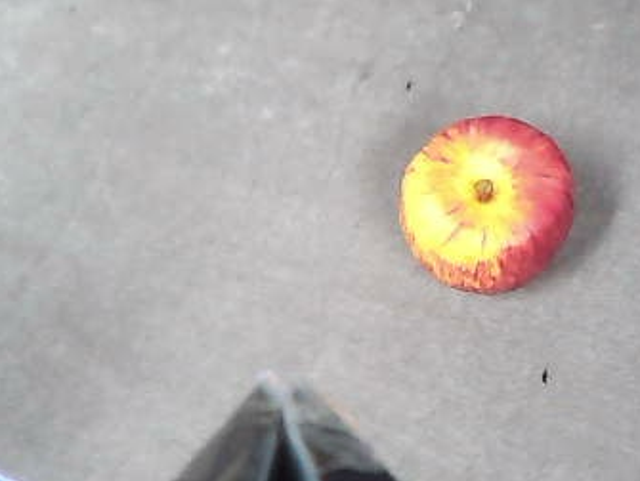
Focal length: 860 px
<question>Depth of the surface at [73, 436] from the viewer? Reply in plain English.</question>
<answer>The distance from the camera to the surface at [73, 436] is 39.5 centimeters.</answer>
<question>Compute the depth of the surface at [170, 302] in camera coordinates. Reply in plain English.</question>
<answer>The picture puts the surface at [170, 302] at a depth of 41.5 centimeters.</answer>
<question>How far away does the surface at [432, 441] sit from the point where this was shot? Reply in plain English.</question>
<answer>The depth at the surface at [432, 441] is 36.6 centimeters.</answer>
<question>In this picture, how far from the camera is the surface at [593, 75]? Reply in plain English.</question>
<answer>From the viewpoint of this photo, the surface at [593, 75] is 42.8 centimeters away.</answer>
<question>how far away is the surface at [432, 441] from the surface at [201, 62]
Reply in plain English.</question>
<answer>Taking depth into account, the surface at [201, 62] and the surface at [432, 441] are 24.3 centimeters apart.</answer>
